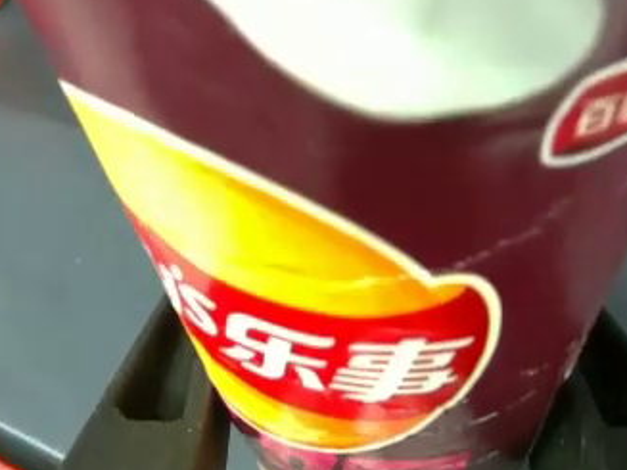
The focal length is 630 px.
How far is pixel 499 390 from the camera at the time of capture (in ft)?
0.235

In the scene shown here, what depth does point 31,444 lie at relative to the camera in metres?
0.211

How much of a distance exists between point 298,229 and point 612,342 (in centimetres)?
6.9

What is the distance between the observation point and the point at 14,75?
344 millimetres

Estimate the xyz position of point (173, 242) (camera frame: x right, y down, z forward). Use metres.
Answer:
(-0.012, 0.001, 0.057)

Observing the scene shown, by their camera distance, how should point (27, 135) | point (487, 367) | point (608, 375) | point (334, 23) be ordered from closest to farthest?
point (334, 23) → point (487, 367) → point (608, 375) → point (27, 135)

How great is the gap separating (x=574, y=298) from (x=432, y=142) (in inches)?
1.19

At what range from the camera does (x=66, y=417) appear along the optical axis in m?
0.216

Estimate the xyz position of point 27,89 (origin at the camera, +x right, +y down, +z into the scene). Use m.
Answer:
(-0.151, -0.077, 0.336)

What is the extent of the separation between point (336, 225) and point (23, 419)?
20.7cm

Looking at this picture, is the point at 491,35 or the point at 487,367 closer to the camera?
the point at 491,35

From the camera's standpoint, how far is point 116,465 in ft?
0.246

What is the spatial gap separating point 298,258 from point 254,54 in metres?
0.018

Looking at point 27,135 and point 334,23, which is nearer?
point 334,23

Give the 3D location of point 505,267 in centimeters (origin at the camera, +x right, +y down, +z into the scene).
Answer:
(1.7, 0.3, 5.4)

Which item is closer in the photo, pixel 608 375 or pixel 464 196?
pixel 464 196

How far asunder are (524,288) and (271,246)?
24 mm

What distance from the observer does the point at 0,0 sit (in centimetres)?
38.3

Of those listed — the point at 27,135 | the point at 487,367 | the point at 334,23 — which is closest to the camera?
the point at 334,23

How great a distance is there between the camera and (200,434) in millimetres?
80

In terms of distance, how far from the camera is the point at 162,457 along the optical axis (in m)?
0.076

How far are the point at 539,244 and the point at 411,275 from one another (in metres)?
0.011

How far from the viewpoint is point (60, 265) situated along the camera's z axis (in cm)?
25.9
